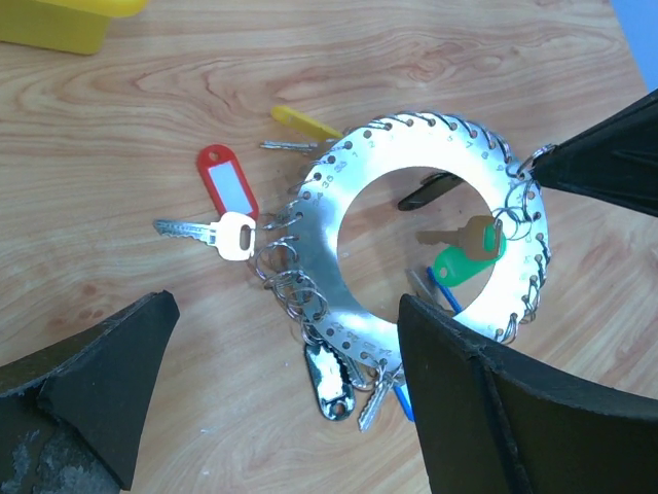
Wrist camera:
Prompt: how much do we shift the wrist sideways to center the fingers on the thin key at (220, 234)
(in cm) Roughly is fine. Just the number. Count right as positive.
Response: -3

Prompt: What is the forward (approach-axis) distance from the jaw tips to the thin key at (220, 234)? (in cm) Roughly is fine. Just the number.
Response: 7

